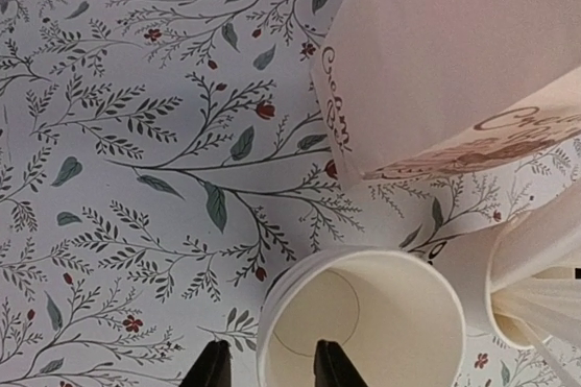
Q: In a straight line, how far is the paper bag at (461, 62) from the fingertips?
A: 120 mm
